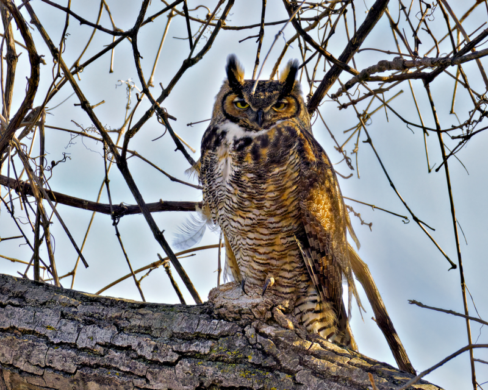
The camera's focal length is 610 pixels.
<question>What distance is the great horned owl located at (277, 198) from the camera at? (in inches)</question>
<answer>39.0 in</answer>
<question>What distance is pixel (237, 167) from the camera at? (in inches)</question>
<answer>40.0 in</answer>
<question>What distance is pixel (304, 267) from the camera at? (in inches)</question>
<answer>40.7 in</answer>
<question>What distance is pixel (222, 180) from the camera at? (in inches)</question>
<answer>40.8 in</answer>
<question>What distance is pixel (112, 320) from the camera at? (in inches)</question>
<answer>34.1 in</answer>
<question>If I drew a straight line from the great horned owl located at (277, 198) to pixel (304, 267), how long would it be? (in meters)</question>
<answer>0.132 m</answer>
